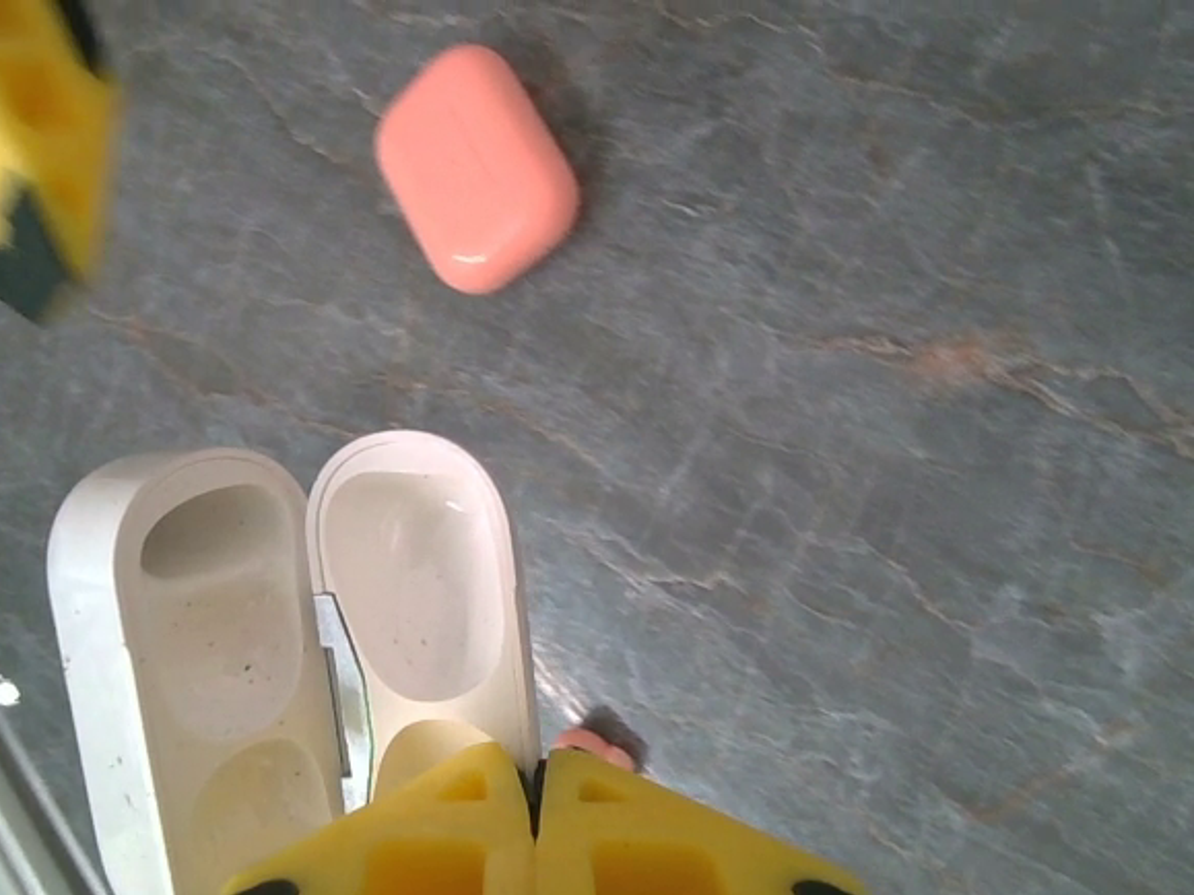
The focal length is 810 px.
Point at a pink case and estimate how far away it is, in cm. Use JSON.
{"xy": [481, 180], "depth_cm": 20.2}
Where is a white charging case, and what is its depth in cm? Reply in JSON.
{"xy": [188, 557], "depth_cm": 8.7}
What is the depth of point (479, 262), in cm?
20.7
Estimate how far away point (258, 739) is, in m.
0.092
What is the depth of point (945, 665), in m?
0.180
